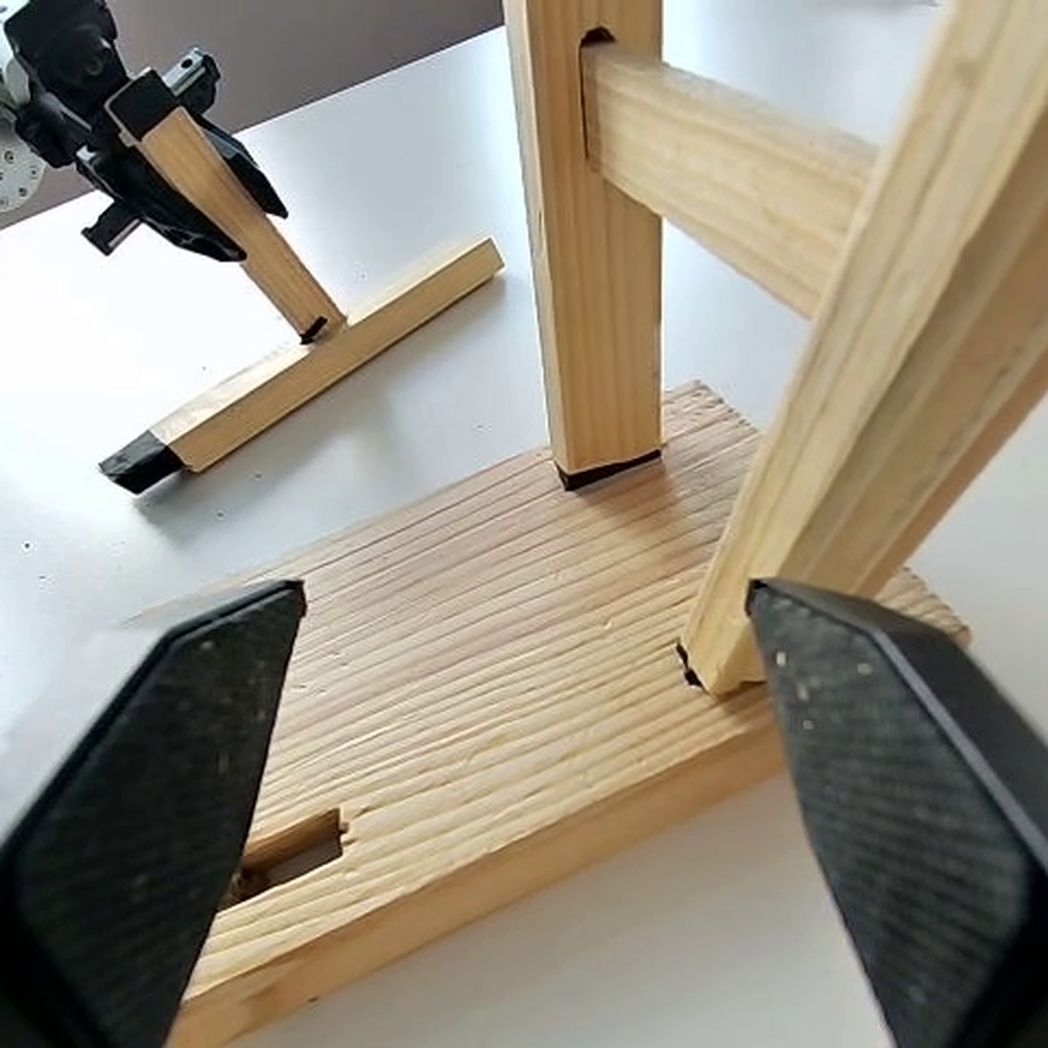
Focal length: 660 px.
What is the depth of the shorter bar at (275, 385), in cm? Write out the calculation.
Actual size ~ 22.6 cm
Opposite edges: (121, 484), (495, 246)
Apparent size = sqrt((495 - 121)**2 + (484 - 246)**2) = 443 px
Distance from the camera = focal length * actual size / apparent size = 660 * 22.6 / 443 = 33.7 cm
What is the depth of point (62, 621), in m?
0.273
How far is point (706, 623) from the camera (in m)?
0.156
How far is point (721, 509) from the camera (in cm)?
20.8
